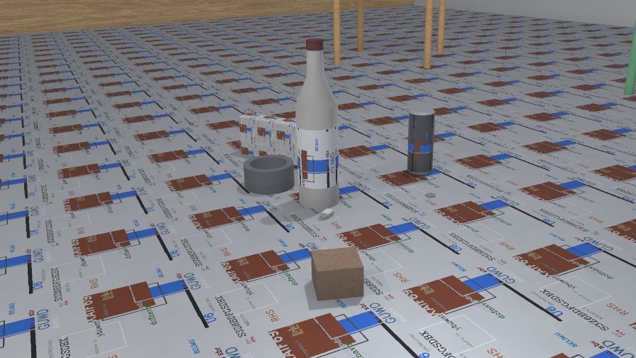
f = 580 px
1. what depth is the can @ <420, 140> at
I'd say 118.9 cm.
2. what depth is the box @ <337, 273> at
I'd say 77.3 cm.
3. what depth is the point at <4, 219> at
I'd say 106.6 cm.
4. what depth is the point at <495, 90> at
I'd say 193.5 cm.
5. what depth is the point at <97, 321> at
I'd say 75.4 cm.
6. what depth is the point at <333, 258> at
I'd say 79.7 cm.
